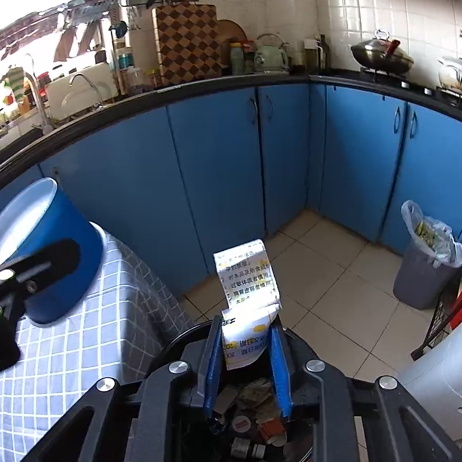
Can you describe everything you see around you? I am in a kitchen with blue cupboards under a dark curved countertop, and a pan sits on the stove at the far right. My gripper is holding a crumpled white printed packet above a dark bin with rubbish in it. To the left is a table with a checked cloth and a blue container, and a grey bin with a plastic liner stands on the tiled floor to the right.
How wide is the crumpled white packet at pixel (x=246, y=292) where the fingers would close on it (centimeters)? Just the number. 2.7
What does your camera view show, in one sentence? A gripper holds a crumpled white printed packet over a dark bin in a kitchen with blue cupboards.
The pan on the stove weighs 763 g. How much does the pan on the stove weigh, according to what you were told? The pan on the stove weighs 763 g.
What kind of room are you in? A kitchen
